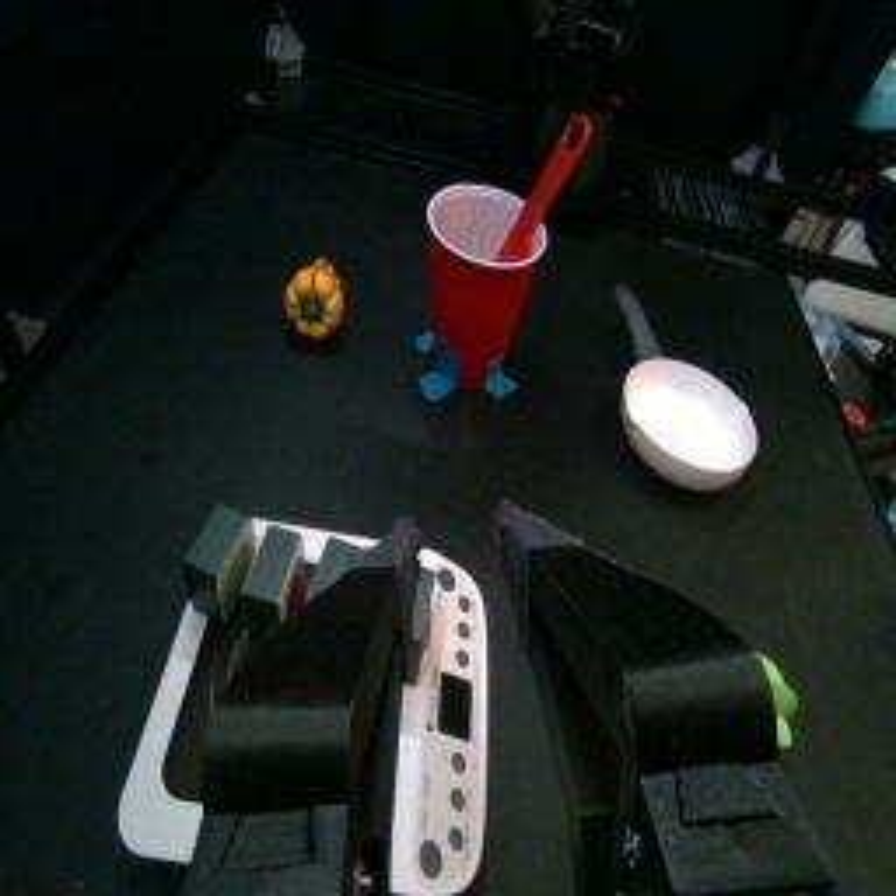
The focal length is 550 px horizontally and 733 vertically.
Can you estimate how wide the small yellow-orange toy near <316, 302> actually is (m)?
Around 0.053 m.
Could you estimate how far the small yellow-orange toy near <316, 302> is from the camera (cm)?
Around 49.6 cm.
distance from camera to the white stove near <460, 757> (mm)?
Around 300 mm.
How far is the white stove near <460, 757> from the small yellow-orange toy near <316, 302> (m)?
Around 0.325 m.
